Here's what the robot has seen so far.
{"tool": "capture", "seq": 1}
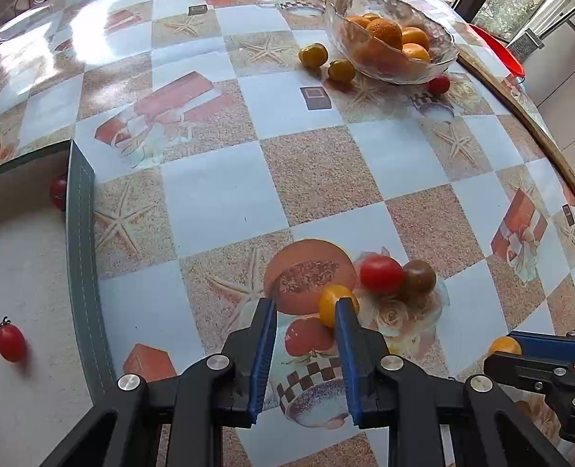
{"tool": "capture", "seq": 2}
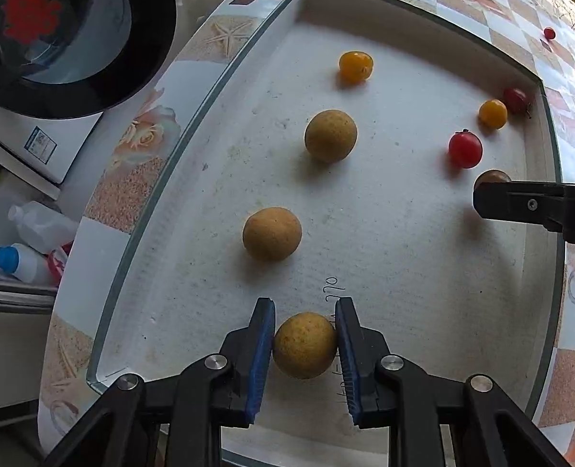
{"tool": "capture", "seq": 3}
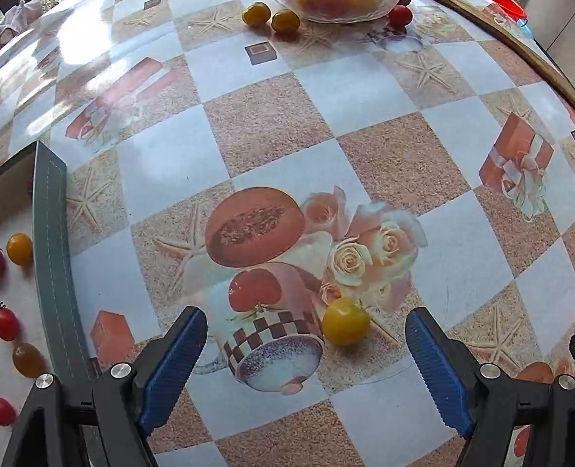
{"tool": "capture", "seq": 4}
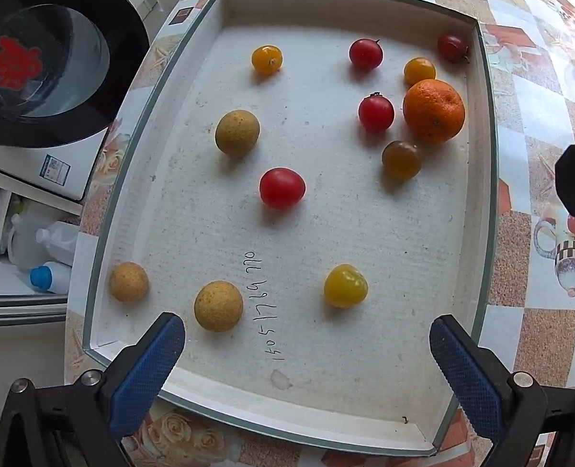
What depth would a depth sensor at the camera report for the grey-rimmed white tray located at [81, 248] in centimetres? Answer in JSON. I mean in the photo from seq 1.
{"estimate_cm": 12.9}
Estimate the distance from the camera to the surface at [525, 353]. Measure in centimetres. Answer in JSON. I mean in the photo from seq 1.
{"estimate_cm": 12.4}
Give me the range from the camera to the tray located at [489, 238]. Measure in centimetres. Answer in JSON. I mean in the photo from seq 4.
{"estimate_cm": 12.5}
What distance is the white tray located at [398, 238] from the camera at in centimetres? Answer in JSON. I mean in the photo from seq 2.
{"estimate_cm": 14.5}
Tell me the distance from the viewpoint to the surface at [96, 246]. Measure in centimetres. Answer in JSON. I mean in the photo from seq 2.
{"estimate_cm": 14.5}
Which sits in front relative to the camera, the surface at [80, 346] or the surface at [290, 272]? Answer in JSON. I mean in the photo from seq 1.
{"estimate": "surface at [80, 346]"}
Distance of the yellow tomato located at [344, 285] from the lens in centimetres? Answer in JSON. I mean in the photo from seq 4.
{"estimate_cm": 14.2}
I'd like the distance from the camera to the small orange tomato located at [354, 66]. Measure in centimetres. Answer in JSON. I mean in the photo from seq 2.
{"estimate_cm": 15.8}
